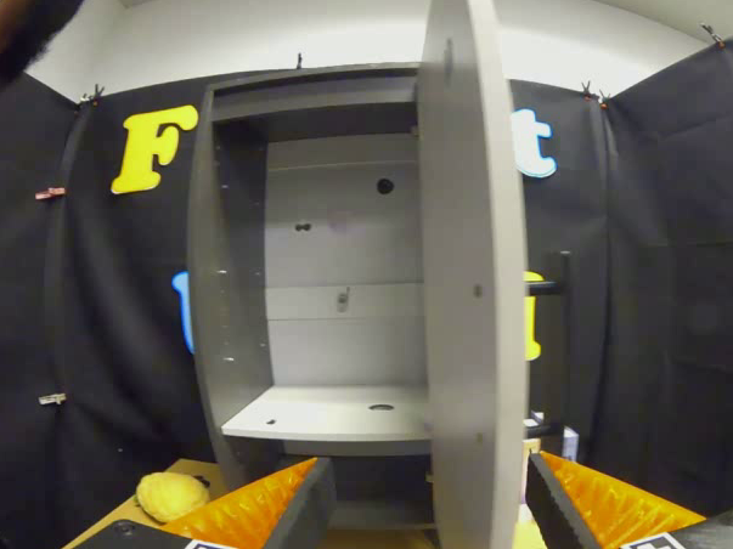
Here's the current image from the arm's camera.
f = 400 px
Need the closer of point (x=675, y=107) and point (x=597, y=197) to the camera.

Point (x=675, y=107).

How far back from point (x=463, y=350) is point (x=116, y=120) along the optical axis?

69.3 cm.

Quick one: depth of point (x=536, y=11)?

141.0 cm.

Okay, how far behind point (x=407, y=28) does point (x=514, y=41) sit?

22.6 cm.

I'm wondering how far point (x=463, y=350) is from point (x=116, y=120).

126.3 cm.

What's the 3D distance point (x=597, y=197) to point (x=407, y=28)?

103.6 cm.

